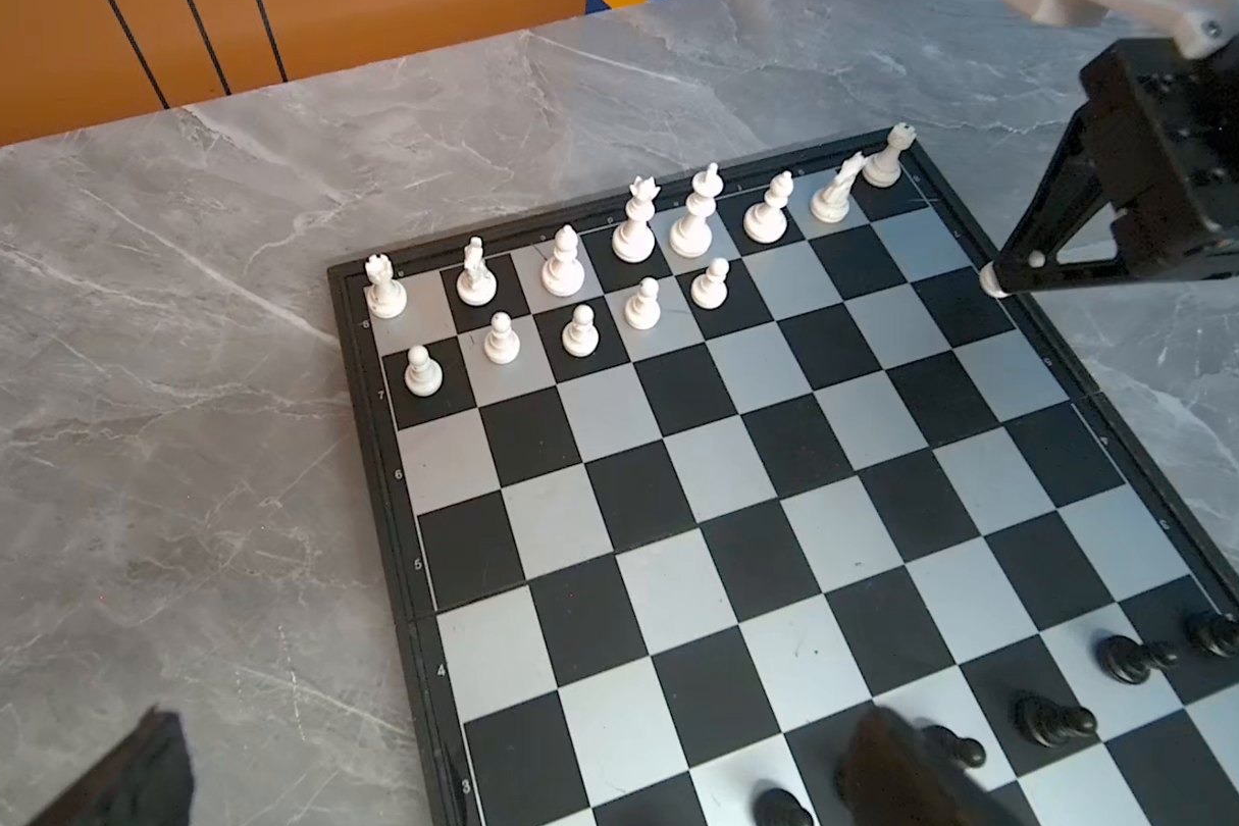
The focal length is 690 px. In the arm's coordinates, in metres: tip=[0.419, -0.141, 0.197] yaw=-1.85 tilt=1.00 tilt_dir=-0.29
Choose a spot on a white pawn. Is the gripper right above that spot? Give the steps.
White pawn: at (767, 214)
Where the gripper would land: (508, 780)
Offset right in the image: about 0.124 m
Offset up in the image: about 0.220 m
Image right, in the arm's axes = (cos(yaw), sin(yaw)) = (cos(-1.85), sin(-1.85)) = (-0.276, -0.961)
Image up, in the arm's axes = (-sin(yaw), cos(yaw)) = (0.961, -0.276)
Move = offset right * image right + offset up * image up = 0.124 * (-0.276, -0.961) + 0.220 * (0.961, -0.276) = (0.177, -0.180) m
Goal = tip + move = (0.419, -0.141) + (0.177, -0.180) = (0.596, -0.321) m
Length of the move = sqrt(0.177^2 + (-0.180)^2) = 0.252 m
Lined up (within 0.02 m)? 0.252 >= 0.02, so no
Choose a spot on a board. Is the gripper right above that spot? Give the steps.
Board: at (754, 525)
Where the gripper would land: (508, 780)
Offset right in the image: about 0.097 m
Offset up in the image: about 0.081 m
Image right, in the arm's axes = (cos(yaw), sin(yaw)) = (cos(-1.85), sin(-1.85)) = (-0.276, -0.961)
Image up, in the arm's axes = (-sin(yaw), cos(yaw)) = (0.961, -0.276)
Move = offset right * image right + offset up * image up = 0.097 * (-0.276, -0.961) + 0.081 * (0.961, -0.276) = (0.051, -0.116) m
Goal = tip + move = (0.419, -0.141) + (0.051, -0.116) = (0.470, -0.257) m
Length of the move = sqrt(0.051^2 + (-0.116)^2) = 0.127 m
Lined up (within 0.02 m)? 0.127 >= 0.02, so no
